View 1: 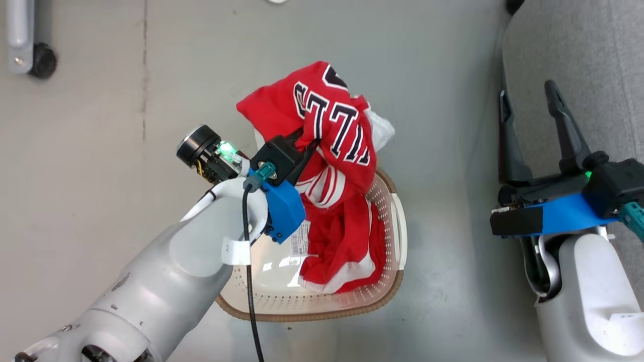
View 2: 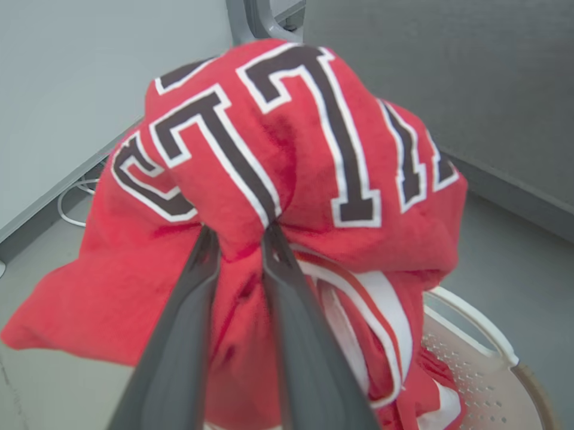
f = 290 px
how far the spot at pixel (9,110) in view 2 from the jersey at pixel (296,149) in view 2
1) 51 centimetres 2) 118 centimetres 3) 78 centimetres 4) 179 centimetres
1) 51 centimetres
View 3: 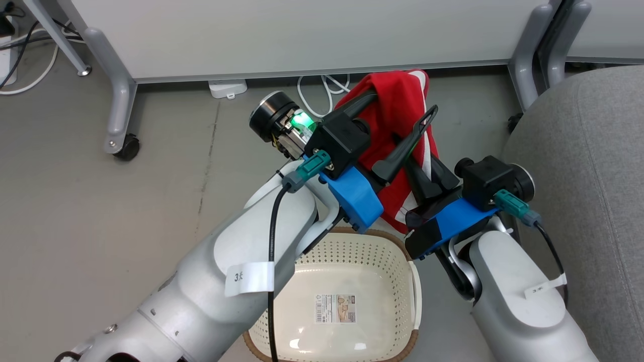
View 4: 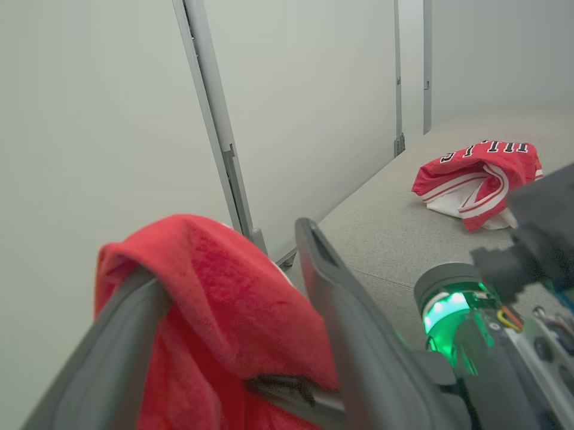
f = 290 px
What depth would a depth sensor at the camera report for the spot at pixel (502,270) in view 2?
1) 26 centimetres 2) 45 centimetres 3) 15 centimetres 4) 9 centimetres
2) 45 centimetres
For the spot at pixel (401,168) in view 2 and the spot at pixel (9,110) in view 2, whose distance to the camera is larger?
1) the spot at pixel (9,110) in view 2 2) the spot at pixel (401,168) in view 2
1) the spot at pixel (9,110) in view 2
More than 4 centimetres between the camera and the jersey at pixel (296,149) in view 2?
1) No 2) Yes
2) Yes
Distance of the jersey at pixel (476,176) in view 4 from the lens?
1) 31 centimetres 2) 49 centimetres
2) 49 centimetres
